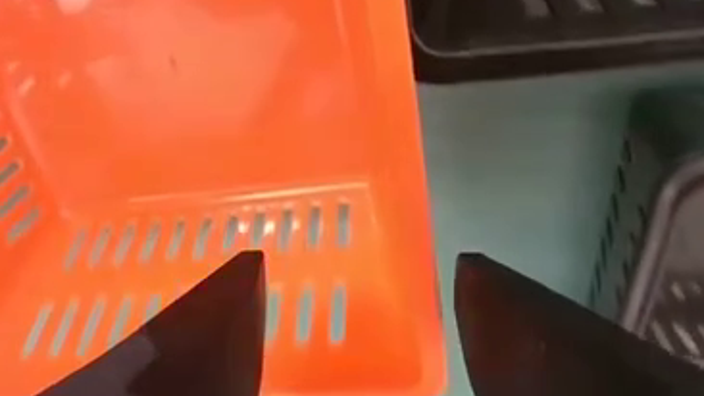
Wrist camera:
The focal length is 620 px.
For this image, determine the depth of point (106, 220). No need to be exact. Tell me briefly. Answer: The camera is separated from point (106, 220) by 16 centimetres.
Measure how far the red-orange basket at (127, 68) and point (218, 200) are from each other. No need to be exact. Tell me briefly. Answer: The vector from the red-orange basket at (127, 68) to point (218, 200) has a length of 4 centimetres.
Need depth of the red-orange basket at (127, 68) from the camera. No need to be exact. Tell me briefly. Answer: The camera sees the red-orange basket at (127, 68) at a depth of 14 centimetres.
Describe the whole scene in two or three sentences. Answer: A bright orange plastic basket with rows of slots fills the left side of the view, resting on a pale greenish surface. Parts of two dark baskets or trays show at the top right and right edge. Two dark gripper fingers reach in from the bottom, one of them overlapping the orange basket.
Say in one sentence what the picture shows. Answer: The picture shows a close, slightly blurry view of a slotted orange plastic basket beside darker plastic containers on a pale greenish surface, with two dark gripper fingers in the foreground.
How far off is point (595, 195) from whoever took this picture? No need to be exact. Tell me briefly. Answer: Looking through the camera, point (595, 195) is about 15 centimetres away.
